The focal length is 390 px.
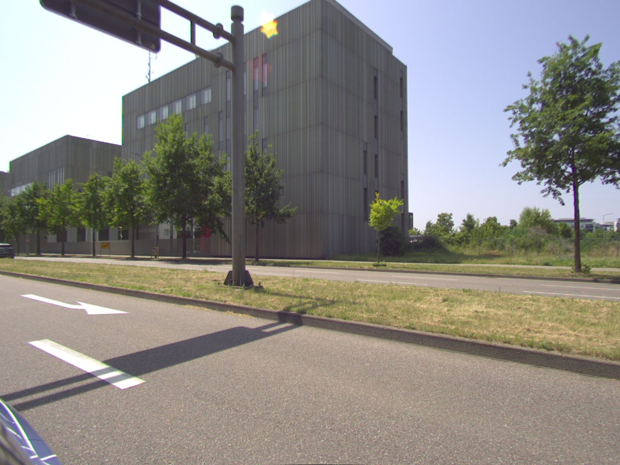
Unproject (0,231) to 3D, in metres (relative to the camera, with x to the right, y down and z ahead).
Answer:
(-56.44, -0.09, 72.65)

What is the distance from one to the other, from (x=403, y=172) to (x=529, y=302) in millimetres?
42077

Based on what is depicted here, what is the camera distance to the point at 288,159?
37265 millimetres

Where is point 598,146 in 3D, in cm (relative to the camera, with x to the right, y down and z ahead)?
(1128, -328, 1472)

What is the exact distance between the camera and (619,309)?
6.26 meters

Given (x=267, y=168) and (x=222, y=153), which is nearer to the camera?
(x=267, y=168)

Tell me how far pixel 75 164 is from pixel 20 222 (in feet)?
45.9

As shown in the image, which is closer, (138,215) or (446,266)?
(446,266)

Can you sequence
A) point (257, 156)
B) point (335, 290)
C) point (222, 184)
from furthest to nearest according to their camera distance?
point (222, 184), point (257, 156), point (335, 290)

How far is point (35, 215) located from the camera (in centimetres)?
5935

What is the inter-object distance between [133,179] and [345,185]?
23.0 metres

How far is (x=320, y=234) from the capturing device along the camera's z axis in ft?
114

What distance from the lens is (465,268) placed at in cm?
2136

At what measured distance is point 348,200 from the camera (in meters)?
38.1

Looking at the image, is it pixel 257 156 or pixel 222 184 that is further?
pixel 222 184

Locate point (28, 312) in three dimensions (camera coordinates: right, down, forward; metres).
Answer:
(-5.79, 1.60, 8.20)

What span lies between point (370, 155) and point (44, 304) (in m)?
36.1

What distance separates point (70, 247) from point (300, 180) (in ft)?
182

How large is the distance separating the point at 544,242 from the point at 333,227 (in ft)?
83.4

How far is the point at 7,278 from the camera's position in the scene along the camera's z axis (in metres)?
16.3

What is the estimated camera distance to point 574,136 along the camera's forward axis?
15871mm

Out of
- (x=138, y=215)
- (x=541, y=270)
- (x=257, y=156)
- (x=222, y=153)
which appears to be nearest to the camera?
(x=541, y=270)

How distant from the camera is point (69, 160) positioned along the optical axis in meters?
74.0
